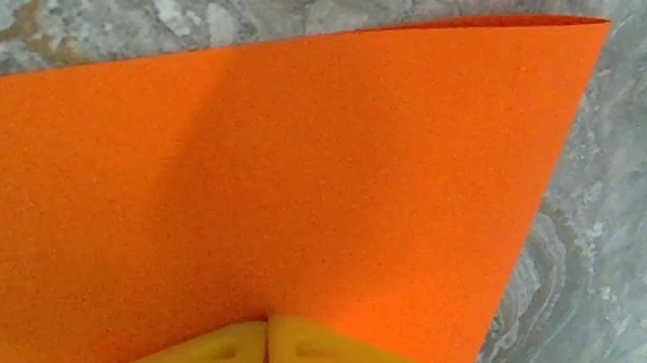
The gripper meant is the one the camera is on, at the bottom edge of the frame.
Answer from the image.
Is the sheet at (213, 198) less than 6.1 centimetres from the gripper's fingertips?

yes

